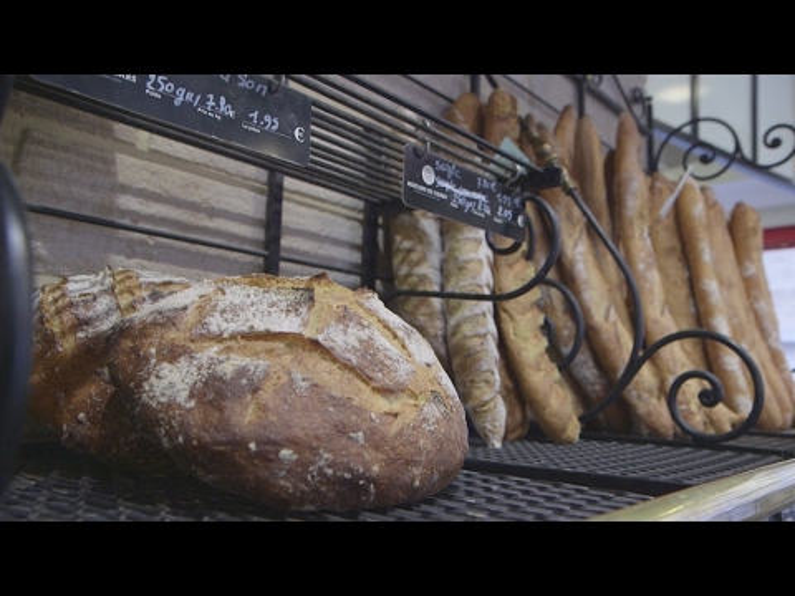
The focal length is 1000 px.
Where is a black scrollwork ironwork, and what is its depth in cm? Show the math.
Location: (664, 341)
Opposite edges: (522, 129), (727, 437)
Size in pixels = √((727 − 522)² + (437 − 129)²) = 370 px
Real size ≈ 45.7 cm
Depth = focal length × real size ÷ size in pixels = 1000 × 45.7 ÷ 370 = 123.5 cm
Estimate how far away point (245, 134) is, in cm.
90.9
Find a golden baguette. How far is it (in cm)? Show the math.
Location: (472, 313)
Opposite edges: (462, 98), (489, 446)
Size in pixels = √((489 − 462)² + (446 − 98)²) = 349 px
Real size ≈ 41.6 cm
Depth = focal length × real size ÷ size in pixels = 1000 × 41.6 ÷ 349 = 119.2 cm
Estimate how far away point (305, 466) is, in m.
0.780
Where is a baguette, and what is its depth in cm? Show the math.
Location: (527, 310)
Opposite edges: (491, 95), (550, 439)
Size in pixels = √((550 − 491)² + (439 − 95)²) = 349 px
Real size ≈ 43.2 cm
Depth = focal length × real size ÷ size in pixels = 1000 × 43.2 ÷ 349 = 123.8 cm
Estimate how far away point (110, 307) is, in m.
0.895
